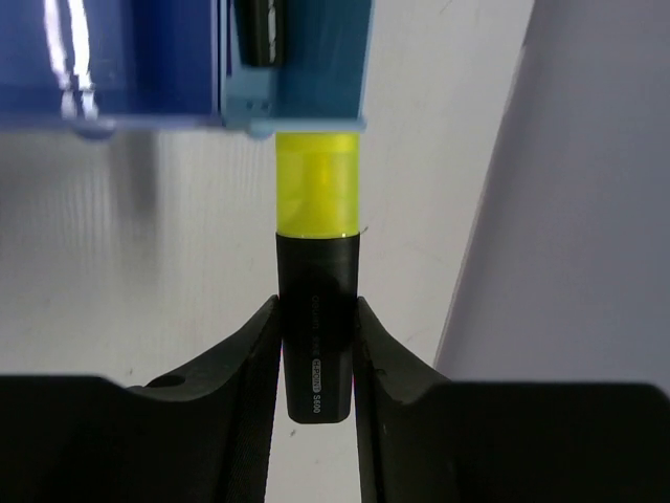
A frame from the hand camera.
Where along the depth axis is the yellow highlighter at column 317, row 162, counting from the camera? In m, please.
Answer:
About 0.122 metres.
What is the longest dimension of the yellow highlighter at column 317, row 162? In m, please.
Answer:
About 0.099 metres.
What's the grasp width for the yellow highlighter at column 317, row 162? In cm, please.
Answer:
About 2.6 centimetres.
